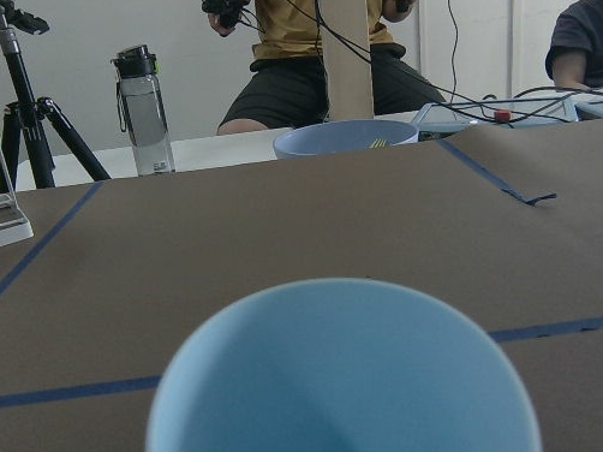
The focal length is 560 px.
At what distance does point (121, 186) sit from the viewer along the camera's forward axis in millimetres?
619

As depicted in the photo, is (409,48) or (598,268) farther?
(409,48)

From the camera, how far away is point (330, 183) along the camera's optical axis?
1.811 feet

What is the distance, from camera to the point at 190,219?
0.498 meters

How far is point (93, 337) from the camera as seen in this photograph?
0.331 meters

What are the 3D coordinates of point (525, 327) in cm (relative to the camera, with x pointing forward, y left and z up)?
(29.3, -11.6, -5.3)

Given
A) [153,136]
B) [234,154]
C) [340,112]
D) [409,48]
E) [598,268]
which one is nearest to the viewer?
[598,268]

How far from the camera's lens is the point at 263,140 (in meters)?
1.225

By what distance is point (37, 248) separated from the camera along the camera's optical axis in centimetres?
47.5

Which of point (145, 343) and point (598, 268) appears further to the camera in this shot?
point (598, 268)

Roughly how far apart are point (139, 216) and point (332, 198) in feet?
0.589

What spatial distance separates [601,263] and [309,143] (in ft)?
1.709

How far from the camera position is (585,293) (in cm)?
31.5

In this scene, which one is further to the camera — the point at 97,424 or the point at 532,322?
the point at 532,322

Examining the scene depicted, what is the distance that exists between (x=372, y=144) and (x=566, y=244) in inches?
18.74

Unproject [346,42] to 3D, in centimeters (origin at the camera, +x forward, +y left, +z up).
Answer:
(118.1, -9.6, 39.0)

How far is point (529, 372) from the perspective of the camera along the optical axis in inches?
10.24

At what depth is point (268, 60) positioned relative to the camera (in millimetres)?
1629

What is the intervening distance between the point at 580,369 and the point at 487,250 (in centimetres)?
13.1

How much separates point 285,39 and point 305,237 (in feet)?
4.277

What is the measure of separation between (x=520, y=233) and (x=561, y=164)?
0.564 ft

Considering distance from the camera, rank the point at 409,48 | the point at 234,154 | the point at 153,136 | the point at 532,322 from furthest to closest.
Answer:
the point at 409,48 → the point at 234,154 → the point at 153,136 → the point at 532,322

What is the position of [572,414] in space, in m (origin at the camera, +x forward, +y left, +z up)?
(0.233, -0.112, -0.077)
